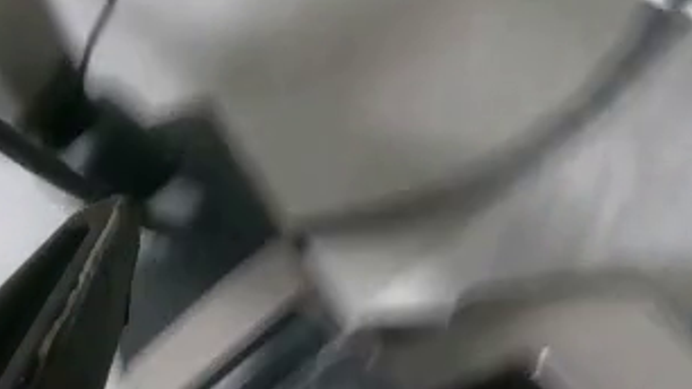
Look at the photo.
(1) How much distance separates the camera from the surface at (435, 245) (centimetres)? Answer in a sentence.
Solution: From where the picture was taken, the surface at (435, 245) is about 96.5 centimetres away.
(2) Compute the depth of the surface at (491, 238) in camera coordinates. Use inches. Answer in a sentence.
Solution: The distance between the lens and the surface at (491, 238) is 37.5 inches.
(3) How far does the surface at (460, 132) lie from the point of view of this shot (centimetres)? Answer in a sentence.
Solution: The surface at (460, 132) sits 88.6 centimetres from the camera.
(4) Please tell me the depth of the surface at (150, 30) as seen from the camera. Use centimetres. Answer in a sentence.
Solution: The surface at (150, 30) appears at a camera distance of 70.7 centimetres.
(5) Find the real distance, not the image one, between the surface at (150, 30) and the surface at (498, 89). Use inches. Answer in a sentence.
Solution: The surface at (150, 30) and the surface at (498, 89) are 15.4 inches apart.
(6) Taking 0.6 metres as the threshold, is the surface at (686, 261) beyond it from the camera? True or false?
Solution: True.
